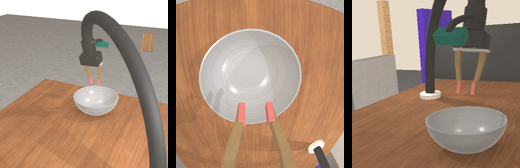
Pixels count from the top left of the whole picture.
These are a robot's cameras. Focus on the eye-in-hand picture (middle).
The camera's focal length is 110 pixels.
Q1. How far must I push the gripper forward so the fingertips line up with the bowl near (250,75)?
A1. 12 centimetres more.

